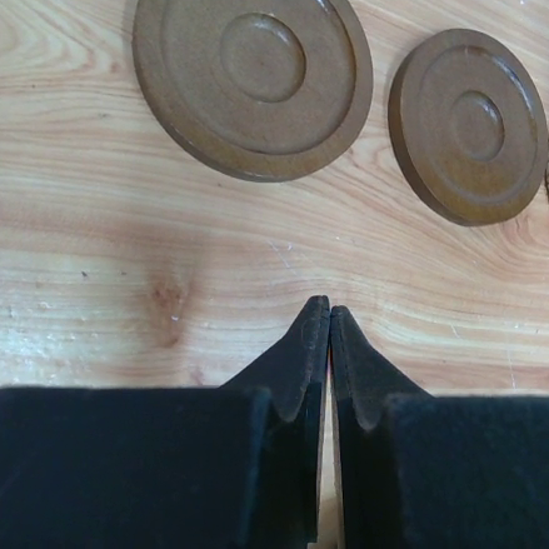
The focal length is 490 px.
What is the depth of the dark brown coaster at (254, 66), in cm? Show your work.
Actual size ≈ 10.9 cm
Opposite edges: (135, 65), (370, 65)
Apparent size = 370 - 135 = 235 px
Distance from the camera = focal length * actual size / apparent size = 490 * 10.9 / 235 = 22.7 cm
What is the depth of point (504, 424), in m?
0.033
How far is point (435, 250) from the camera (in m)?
0.263
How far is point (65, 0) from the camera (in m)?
0.188
